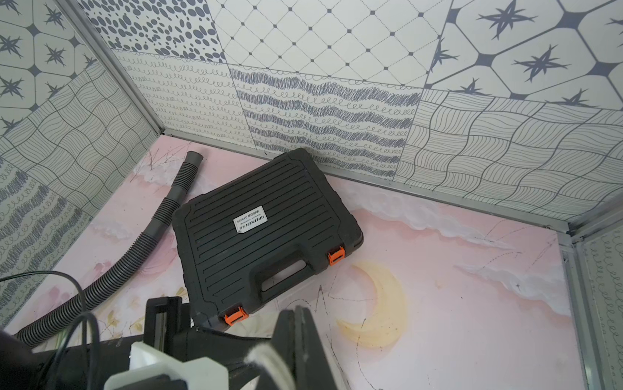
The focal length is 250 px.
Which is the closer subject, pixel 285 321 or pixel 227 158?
pixel 285 321

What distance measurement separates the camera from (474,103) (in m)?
0.447

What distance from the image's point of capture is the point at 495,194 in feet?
2.001

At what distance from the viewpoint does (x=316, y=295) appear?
1.778 ft

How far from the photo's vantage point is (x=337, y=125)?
0.583m

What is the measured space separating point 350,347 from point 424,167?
1.305ft

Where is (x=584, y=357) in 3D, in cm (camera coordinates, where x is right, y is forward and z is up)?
(46.3, 48.0, -25.6)

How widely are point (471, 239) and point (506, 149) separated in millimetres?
192

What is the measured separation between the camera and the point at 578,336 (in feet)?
1.625

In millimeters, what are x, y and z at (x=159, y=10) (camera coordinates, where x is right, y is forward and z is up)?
(-320, 481, 362)

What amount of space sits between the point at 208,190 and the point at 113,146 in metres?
0.352

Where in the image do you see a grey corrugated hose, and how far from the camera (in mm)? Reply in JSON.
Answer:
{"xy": [155, 229], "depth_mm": 595}

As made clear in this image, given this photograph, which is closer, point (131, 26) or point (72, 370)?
point (72, 370)

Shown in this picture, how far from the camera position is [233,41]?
48.9cm

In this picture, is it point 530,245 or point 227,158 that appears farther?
point 227,158

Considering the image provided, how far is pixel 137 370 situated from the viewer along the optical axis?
116 mm

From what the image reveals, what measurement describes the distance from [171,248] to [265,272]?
275mm

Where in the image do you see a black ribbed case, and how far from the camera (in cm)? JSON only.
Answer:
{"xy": [262, 233], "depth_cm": 53.2}

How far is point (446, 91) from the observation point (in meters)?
0.444
